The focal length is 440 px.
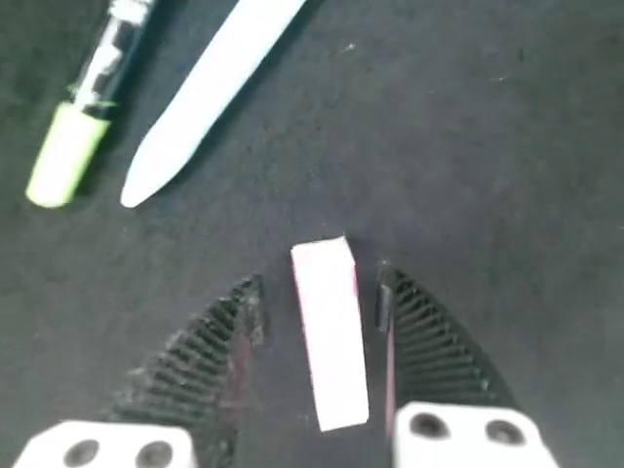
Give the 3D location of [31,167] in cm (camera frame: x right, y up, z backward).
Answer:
(-7.2, 1.7, -11.7)

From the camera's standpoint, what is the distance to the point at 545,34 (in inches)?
4.63

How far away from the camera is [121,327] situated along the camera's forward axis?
0.138 m

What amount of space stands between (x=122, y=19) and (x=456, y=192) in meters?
0.100

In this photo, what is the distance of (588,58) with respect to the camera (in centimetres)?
12.1

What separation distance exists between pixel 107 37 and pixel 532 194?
4.89 inches

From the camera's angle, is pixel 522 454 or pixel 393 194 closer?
pixel 522 454

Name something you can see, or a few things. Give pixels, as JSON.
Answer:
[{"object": "white rectangular eraser", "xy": [331, 342]}]

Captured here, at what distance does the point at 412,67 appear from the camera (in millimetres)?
118

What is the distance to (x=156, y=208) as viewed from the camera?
0.125 metres

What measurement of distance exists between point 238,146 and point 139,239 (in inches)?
1.55

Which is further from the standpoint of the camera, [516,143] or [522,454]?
[516,143]

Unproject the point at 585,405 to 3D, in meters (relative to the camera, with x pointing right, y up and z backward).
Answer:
(0.110, -0.069, -0.173)

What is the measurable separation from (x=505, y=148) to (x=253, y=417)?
4.79 inches

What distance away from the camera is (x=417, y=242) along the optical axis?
138mm

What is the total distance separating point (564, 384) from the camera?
0.168 metres

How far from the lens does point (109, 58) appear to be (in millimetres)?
105
